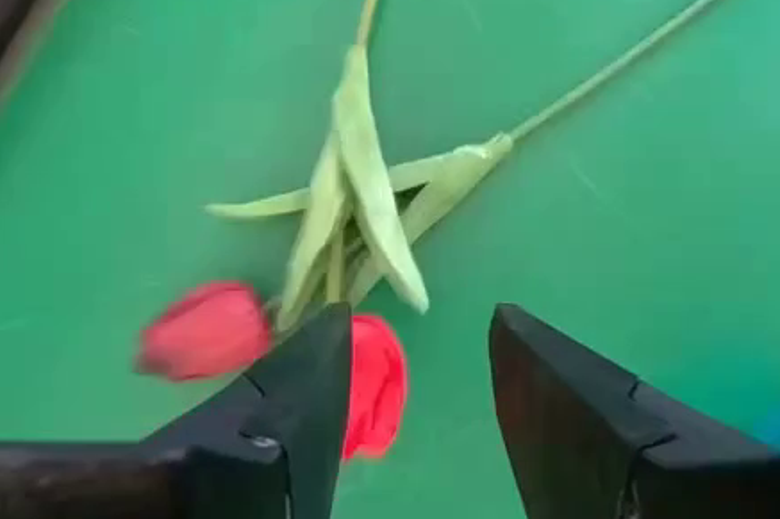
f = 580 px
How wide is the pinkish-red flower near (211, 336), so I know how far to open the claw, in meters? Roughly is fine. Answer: Around 0.03 m.
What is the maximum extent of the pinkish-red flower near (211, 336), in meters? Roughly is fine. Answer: Around 0.04 m.
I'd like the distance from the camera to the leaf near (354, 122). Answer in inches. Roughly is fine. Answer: Around 8 in.
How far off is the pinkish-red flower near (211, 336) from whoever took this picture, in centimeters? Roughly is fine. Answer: Around 20 cm.
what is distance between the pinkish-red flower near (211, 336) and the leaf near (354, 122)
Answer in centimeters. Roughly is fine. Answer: Around 9 cm.
